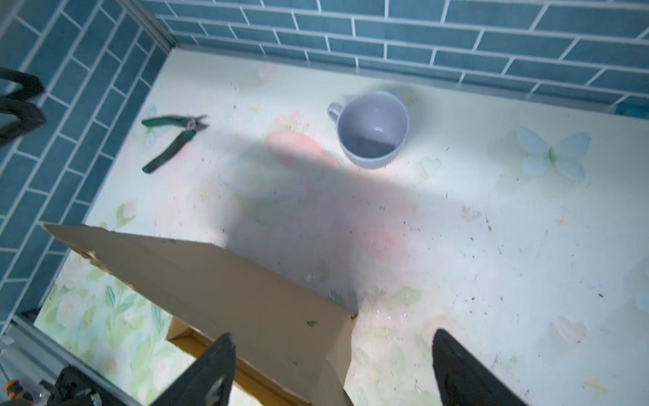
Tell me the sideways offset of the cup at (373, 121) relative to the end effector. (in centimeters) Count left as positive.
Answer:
-8.3
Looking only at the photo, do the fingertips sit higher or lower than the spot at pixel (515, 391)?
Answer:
higher
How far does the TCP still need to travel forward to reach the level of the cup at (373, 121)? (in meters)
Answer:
0.399
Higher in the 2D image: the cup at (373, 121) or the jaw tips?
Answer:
the cup at (373, 121)
